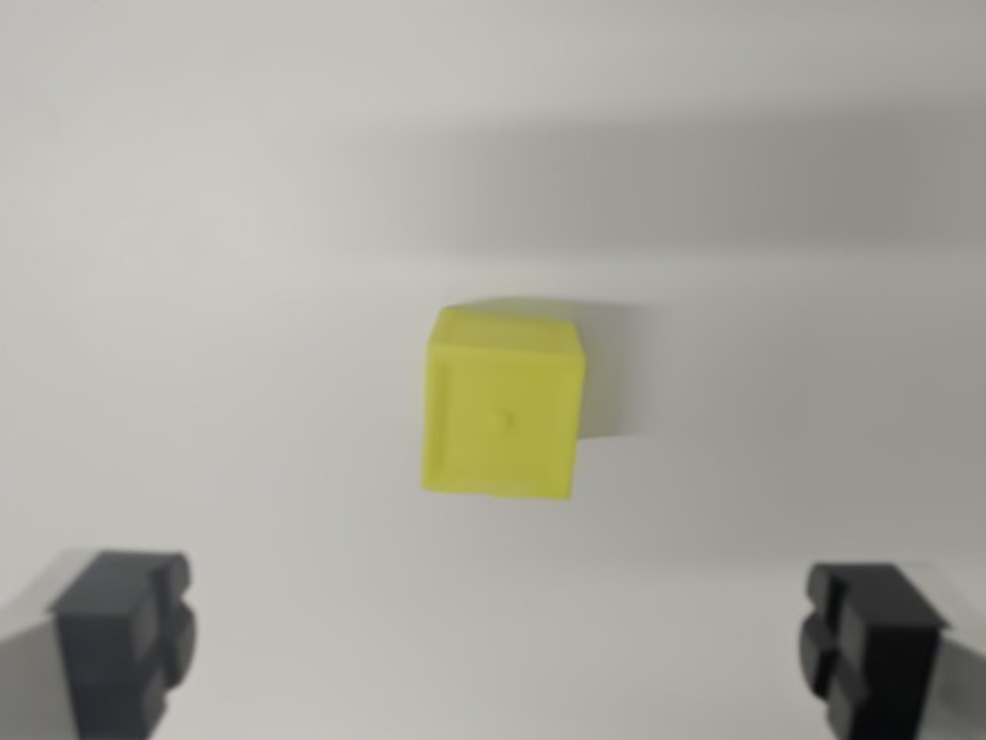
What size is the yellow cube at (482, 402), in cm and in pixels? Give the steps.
Real size ≈ 5.2 cm
Edges: (426, 398), (579, 409)
Apparent size = √((579 − 426)² + (409 − 398)²) = 153 px
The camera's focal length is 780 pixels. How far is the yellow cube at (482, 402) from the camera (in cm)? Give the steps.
Depth = focal length × real size ÷ apparent size = 780 × 5.2 ÷ 153 = 26.5 cm
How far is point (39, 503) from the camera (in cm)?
33.9
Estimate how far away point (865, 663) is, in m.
0.09
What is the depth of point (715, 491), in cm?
33.2
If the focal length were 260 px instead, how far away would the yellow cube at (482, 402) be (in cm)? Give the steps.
Depth = focal length × real size ÷ apparent size = 260 × 5.2 ÷ 153 = 8.8 cm
